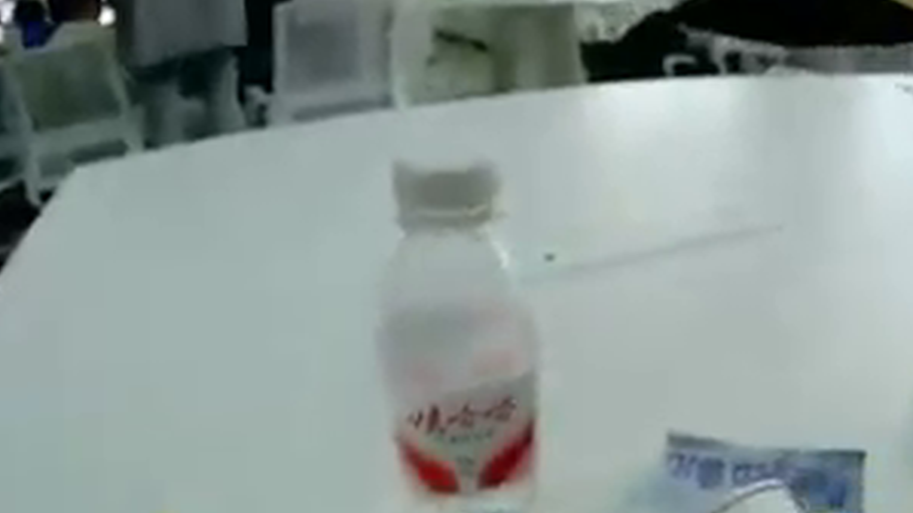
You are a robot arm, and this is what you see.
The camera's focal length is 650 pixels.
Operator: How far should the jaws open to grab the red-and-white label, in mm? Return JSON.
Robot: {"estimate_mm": 48}
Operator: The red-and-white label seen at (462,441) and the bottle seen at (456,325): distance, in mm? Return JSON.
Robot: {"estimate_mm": 41}
